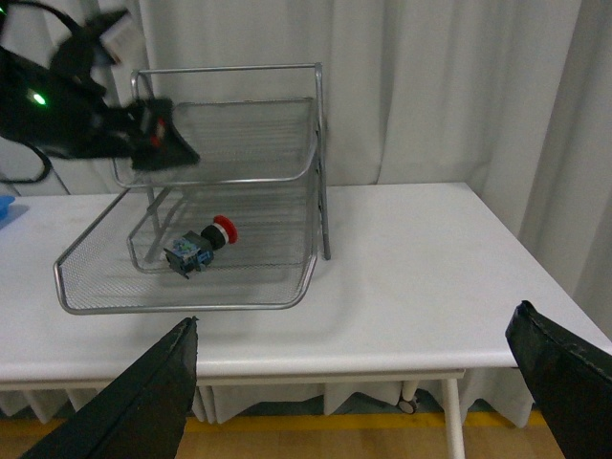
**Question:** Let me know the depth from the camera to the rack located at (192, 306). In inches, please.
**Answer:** 14.4 in

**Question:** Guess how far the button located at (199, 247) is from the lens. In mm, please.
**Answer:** 410 mm

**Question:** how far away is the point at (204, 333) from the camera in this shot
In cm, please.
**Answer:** 45.0 cm

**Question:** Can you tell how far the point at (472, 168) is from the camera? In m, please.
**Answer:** 0.771 m

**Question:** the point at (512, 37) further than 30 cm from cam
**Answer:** yes

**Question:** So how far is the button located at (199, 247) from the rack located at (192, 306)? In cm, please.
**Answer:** 7.2 cm

